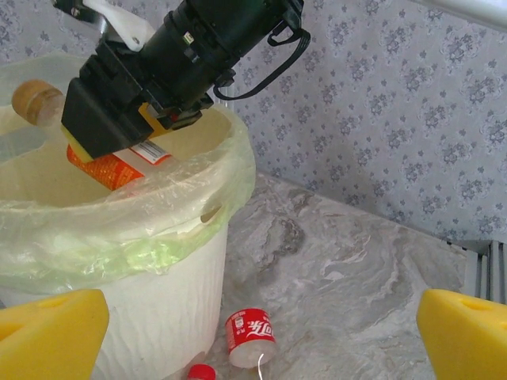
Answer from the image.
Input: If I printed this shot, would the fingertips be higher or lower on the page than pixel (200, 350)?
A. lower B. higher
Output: B.
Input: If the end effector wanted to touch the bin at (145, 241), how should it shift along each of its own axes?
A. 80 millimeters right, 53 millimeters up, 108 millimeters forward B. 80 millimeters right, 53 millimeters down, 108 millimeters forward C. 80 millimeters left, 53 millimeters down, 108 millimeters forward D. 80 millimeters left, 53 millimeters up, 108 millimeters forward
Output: C.
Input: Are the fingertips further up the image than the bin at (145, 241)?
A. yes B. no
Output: B.
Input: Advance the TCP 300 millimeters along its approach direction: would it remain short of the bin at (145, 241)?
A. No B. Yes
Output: A.
